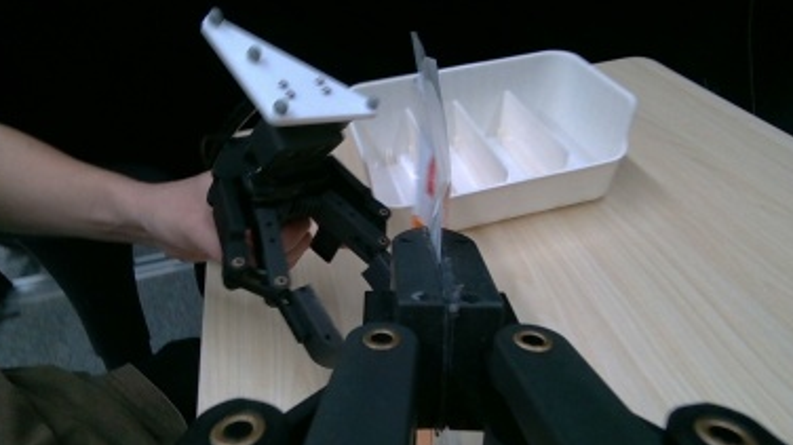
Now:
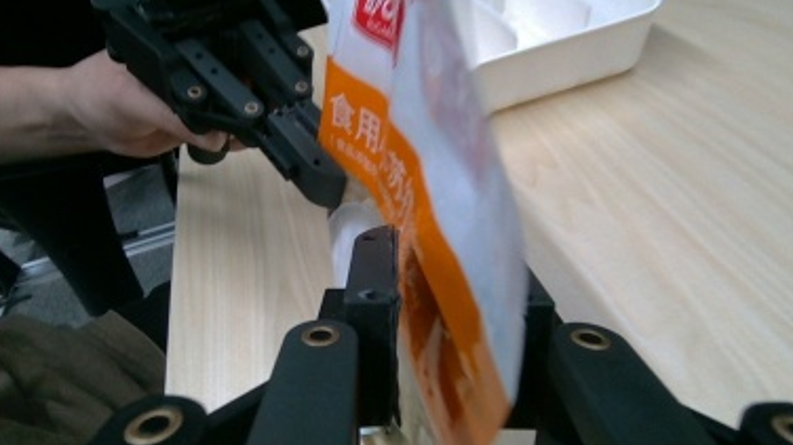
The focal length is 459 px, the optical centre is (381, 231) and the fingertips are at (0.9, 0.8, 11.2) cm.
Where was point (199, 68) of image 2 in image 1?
[263, 234]
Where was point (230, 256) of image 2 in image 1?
[254, 336]
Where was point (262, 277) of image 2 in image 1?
[280, 358]
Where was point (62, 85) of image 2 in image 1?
[140, 202]
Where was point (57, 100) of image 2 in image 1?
[133, 213]
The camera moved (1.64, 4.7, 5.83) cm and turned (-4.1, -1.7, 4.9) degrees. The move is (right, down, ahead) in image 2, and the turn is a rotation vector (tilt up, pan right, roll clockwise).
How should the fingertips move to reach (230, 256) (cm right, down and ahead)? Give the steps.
Match in image 1: (254, 336)
Lens distortion: small
Corrected for the turn = (254, 336) rotated by (4.1, 1.7, -4.9) degrees = (278, 311)
Disparity in y = 311 − 256 = 55 px
Pixels from centre = 311 − 231 = 80 px
Depth = (focal length × move down − pixels from centre × move ahead) / disparity = (459 × 4.7 − 80 × 5.83) / 55 = (2157.3 − 466.4) / 55 = 1690.9 / 55 = 30.7 cm
Right of the camera = (x − centre x) × depth / focal length = (230 − 381) × 30.7 / 459 = -10.1 cm
Down from the camera = (y − centre y) × depth / focal length = (256 − 231) × 30.7 / 459 = 1.7 cm
Offset = (right, down, depth) − fingertips = (-10.1, 1.7, 30.7) − (0.9, 0.8, 11.2) = (-11.0, 0.9, 19.5) cm
Is that point where the fingertips would close? no
